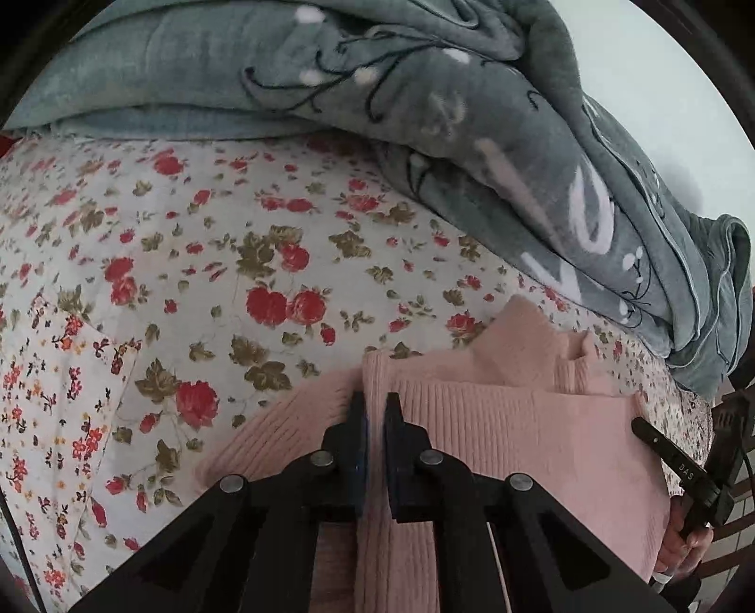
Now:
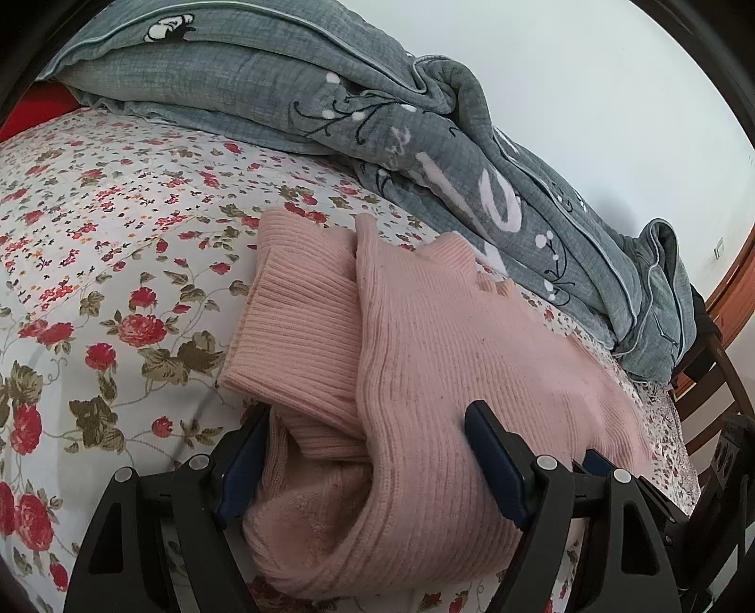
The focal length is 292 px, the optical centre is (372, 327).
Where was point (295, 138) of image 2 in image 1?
[269, 115]
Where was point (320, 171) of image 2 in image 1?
[316, 169]
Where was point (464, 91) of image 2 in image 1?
[542, 31]
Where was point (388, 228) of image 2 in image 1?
[431, 282]
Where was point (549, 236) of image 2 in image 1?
[638, 254]
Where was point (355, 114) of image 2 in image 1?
[360, 73]
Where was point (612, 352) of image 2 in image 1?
[667, 362]
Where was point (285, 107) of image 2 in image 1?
[235, 80]
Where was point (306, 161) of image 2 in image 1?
[292, 151]
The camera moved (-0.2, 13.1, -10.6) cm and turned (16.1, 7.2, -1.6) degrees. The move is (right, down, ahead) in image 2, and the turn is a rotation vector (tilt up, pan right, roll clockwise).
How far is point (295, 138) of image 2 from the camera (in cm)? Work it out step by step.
Same point in image 1: (269, 115)
Lens distortion: too large to triangulate
Depth by eye ≈ 30.8 cm
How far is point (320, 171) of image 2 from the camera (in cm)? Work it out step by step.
Same point in image 1: (316, 169)
Lens distortion: too large to triangulate
Depth by eye ≈ 32.4 cm
